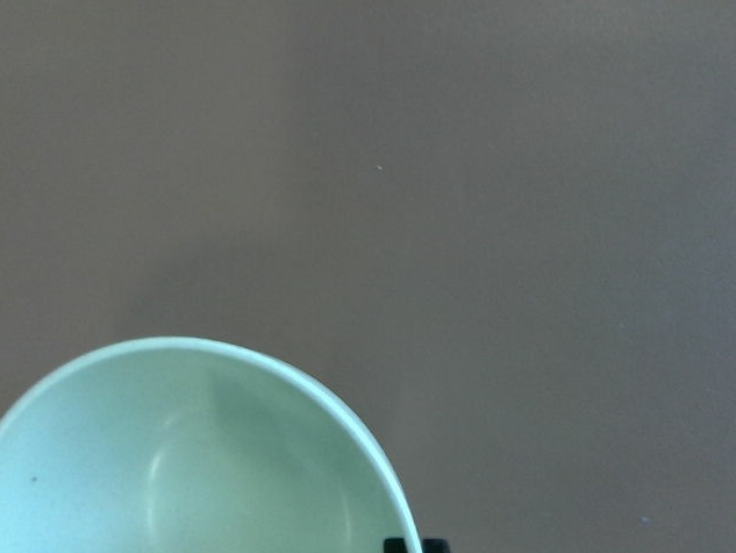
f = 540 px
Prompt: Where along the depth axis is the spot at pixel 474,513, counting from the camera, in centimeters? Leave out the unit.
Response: 20.7

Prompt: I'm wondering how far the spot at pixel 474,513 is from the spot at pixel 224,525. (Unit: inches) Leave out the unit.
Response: 3.7

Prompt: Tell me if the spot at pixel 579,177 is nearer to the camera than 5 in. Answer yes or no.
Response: no

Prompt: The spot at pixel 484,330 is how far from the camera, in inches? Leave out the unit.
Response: 8.2

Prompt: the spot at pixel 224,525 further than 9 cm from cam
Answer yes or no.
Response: yes

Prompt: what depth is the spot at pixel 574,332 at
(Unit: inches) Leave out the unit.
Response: 7.9

